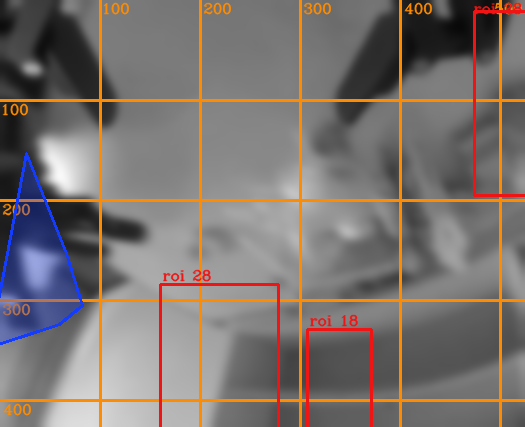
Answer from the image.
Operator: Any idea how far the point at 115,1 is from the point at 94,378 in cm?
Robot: 175.7
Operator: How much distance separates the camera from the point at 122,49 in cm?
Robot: 13.6
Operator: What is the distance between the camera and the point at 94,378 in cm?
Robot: 114.9
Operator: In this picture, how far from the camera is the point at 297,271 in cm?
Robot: 25.0
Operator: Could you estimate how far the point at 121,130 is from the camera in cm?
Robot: 18.7
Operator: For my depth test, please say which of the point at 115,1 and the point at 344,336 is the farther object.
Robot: point at 344,336
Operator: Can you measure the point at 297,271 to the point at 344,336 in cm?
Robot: 27.4
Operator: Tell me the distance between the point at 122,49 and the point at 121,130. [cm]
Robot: 7.0
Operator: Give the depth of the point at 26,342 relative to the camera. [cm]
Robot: 168.3
